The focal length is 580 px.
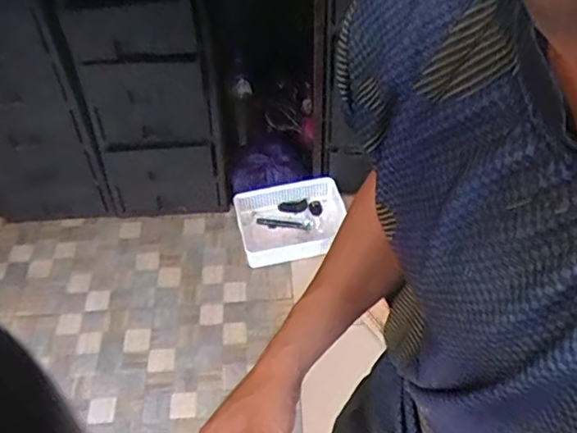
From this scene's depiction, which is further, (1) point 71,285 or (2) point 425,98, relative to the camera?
(1) point 71,285

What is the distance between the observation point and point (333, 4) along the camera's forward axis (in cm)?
142.1

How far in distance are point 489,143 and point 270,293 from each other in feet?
4.905

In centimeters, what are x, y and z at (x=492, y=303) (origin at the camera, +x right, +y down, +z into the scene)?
(9.1, 3.8, 25.8)

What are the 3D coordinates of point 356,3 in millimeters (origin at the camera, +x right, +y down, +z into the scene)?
(38, -119, 324)

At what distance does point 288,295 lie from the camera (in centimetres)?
170.0

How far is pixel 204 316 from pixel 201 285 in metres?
0.119

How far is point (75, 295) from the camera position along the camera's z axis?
1746 millimetres

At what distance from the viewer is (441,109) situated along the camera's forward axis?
0.844 feet

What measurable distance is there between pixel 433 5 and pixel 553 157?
103mm

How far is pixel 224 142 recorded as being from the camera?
5.897 feet

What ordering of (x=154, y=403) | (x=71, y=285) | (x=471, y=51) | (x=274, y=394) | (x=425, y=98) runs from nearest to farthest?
(x=471, y=51) < (x=425, y=98) < (x=274, y=394) < (x=154, y=403) < (x=71, y=285)

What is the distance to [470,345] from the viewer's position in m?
0.289

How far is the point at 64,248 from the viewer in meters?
1.867

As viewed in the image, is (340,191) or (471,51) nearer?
(471,51)

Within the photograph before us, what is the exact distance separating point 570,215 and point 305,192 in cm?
171.1

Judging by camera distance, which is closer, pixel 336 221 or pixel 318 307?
pixel 318 307

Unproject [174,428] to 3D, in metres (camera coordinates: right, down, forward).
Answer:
(-0.288, 0.534, 1.464)

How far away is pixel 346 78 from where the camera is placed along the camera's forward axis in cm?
33.8

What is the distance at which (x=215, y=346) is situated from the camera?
1.604 m

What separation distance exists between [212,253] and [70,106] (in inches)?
24.21

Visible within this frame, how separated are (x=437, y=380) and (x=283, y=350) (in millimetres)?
176

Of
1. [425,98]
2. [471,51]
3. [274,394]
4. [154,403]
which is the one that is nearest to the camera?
[471,51]
